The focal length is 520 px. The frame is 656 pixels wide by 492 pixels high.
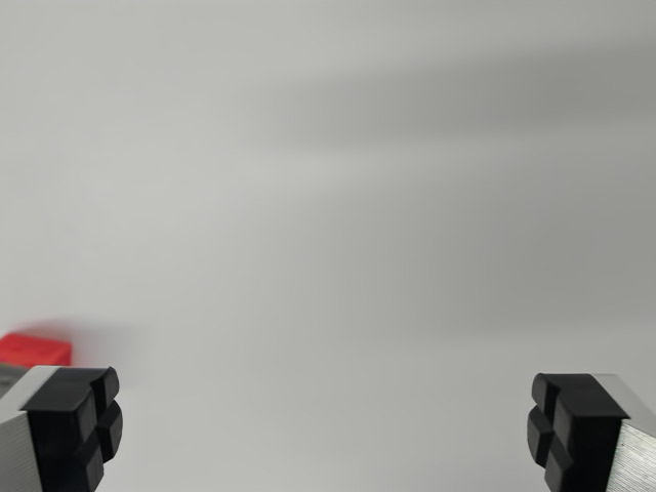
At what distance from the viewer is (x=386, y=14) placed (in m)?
0.373

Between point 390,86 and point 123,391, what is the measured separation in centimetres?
33.3

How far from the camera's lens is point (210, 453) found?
46.0cm

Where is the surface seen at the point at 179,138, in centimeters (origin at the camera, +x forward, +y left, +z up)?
(39.4, 11.8, 8.2)

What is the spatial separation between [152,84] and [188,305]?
6.85 inches

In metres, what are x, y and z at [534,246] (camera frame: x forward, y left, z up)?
(0.416, -0.158, 0.001)

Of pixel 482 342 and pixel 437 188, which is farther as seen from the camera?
pixel 482 342

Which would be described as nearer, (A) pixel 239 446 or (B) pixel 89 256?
(B) pixel 89 256

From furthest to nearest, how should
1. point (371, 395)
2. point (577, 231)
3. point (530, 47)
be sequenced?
point (371, 395)
point (577, 231)
point (530, 47)

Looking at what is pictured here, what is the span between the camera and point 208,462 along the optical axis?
0.462m

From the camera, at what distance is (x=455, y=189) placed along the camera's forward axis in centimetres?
40.4

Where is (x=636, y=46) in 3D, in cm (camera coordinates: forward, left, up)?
(37.9, -21.7, 14.6)

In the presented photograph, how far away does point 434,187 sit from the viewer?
40.4cm

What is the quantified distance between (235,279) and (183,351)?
0.078 m

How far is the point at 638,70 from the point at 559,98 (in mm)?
59

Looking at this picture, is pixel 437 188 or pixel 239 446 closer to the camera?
pixel 437 188

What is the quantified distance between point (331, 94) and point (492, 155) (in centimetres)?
13.1

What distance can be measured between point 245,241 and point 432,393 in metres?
0.205

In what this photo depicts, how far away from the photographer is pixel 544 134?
1.293ft

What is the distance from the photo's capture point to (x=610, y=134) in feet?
1.294

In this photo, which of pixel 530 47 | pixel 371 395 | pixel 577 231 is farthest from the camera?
pixel 371 395

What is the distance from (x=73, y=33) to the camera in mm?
375

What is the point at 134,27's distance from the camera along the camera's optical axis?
0.375 metres
